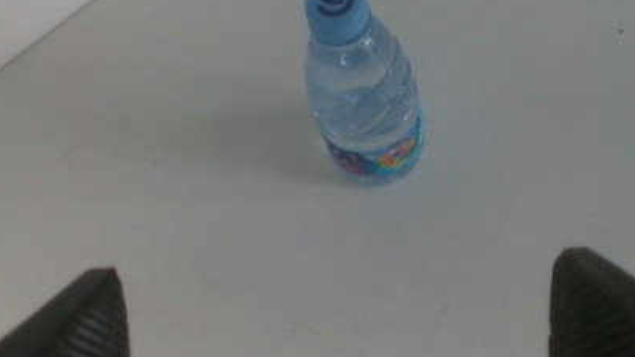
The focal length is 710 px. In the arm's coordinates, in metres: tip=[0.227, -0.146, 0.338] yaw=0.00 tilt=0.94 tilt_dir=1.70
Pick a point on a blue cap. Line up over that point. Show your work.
Blue cap: pixel (337, 5)
Spot straight below the gripper: below the image
Offset right in the image ≈ -0.022 m
Offset up in the image ≈ 0.200 m
Image right, in the arm's axes = (cos(yaw), sin(yaw)) = (cos(0.00), sin(0.00)) = (1.000, 0.000)
Image up, in the arm's axes = (-sin(yaw), cos(yaw)) = (0.000, 1.000)
Move = offset right * image right + offset up * image up = -0.022 * (1.000, 0.000) + 0.200 * (0.000, 1.000) = (-0.022, 0.200) m
Target = tip + move = (0.227, -0.146) + (-0.022, 0.200) = (0.205, 0.054) m
Length of the move = sqrt((-0.022)^2 + 0.200^2) = 0.201 m
Lined up before the move (within 0.02 m)? 0.201 >= 0.02, so no
